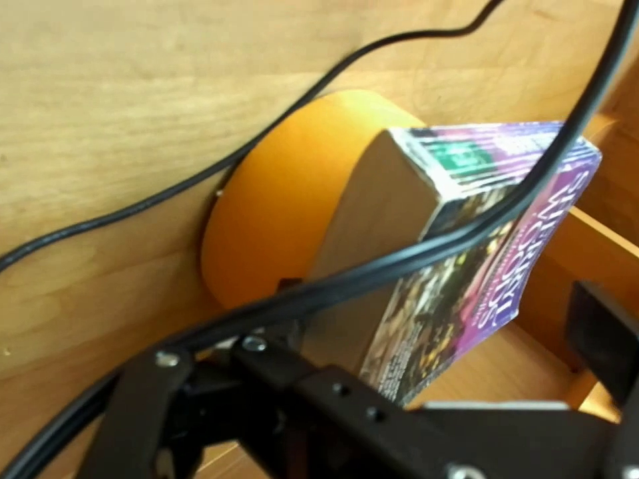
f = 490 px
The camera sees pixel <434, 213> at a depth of 5 in.
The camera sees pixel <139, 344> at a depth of 8 in.
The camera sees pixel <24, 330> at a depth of 6 in.
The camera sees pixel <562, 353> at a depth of 20 in.
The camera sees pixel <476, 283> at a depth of 7 in.
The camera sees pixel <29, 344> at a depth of 6 in.
